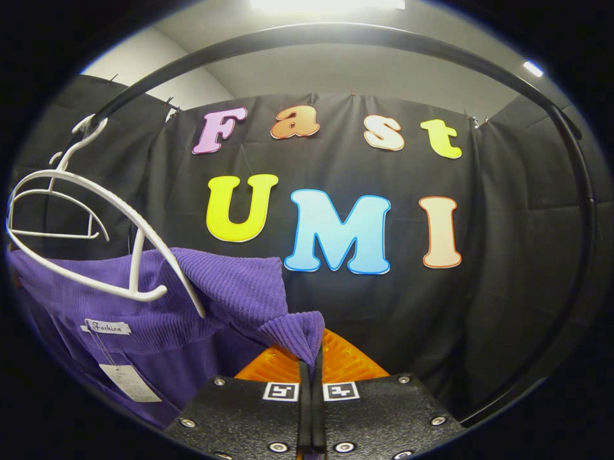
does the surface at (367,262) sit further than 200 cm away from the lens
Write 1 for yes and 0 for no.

0

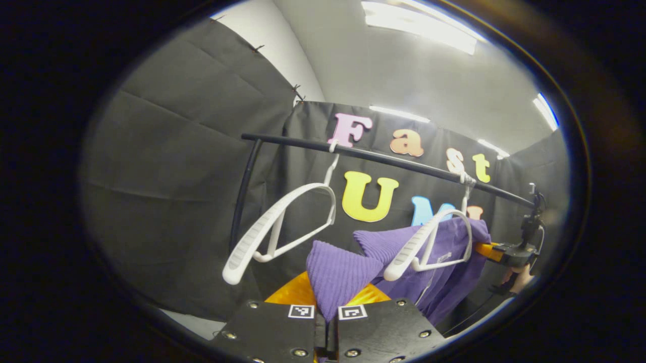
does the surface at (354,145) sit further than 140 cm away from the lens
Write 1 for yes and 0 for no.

0

